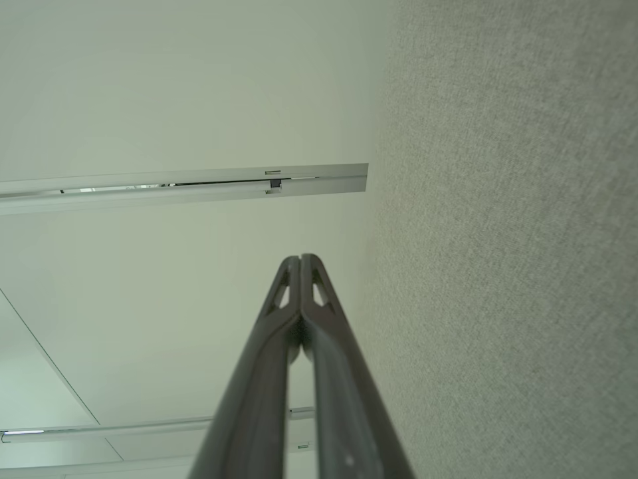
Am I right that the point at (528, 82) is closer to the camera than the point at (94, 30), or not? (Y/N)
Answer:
Y
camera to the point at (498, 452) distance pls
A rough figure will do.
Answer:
I'd say 19 cm.
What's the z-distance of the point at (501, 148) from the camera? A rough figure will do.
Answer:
The point at (501, 148) sits about 17 cm away.
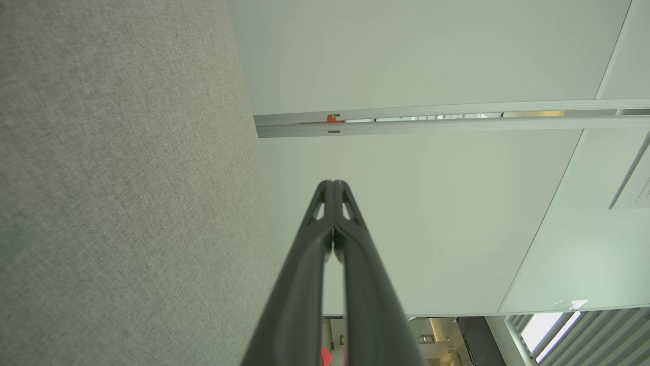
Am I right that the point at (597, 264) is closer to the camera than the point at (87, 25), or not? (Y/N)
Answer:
N
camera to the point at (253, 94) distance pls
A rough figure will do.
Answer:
I'd say 71 cm.
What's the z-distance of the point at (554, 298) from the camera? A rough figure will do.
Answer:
The point at (554, 298) sits about 109 cm away.
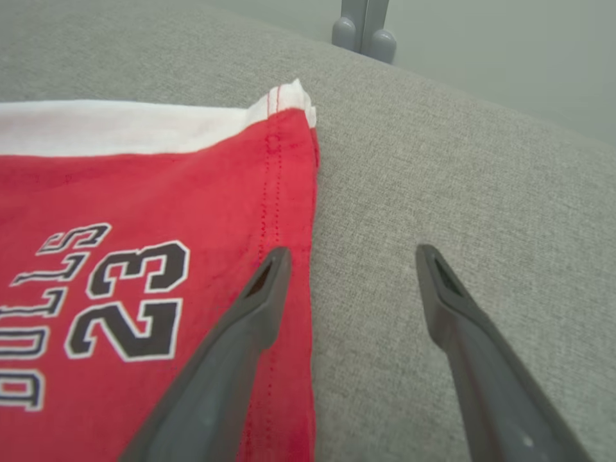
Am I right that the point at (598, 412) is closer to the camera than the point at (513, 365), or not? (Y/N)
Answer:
N
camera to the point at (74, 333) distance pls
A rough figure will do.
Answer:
I'd say 10 cm.
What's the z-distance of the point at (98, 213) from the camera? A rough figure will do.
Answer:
The point at (98, 213) sits about 13 cm away.
